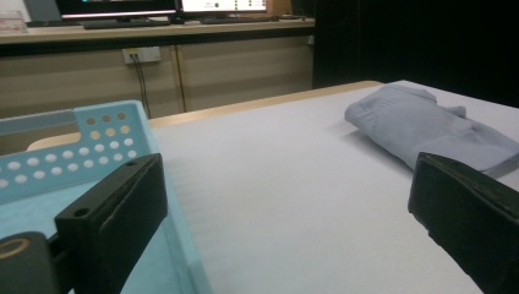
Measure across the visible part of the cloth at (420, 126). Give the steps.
Physical span: about 16.4 cm
Edges: (372, 94), (487, 171)
Apparent span = sqrt((487 - 372)^2 + (171 - 94)^2) = 138 px
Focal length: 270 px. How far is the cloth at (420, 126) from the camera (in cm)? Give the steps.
Depth = focal length * physical span / apparent span = 270 * 16.4 / 138 = 32.1 cm
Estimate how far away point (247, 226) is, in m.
0.240
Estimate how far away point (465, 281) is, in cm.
19.1
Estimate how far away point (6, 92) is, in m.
1.098
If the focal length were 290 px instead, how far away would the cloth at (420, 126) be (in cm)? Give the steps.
Depth = focal length * physical span / apparent span = 290 * 16.4 / 138 = 34.5 cm
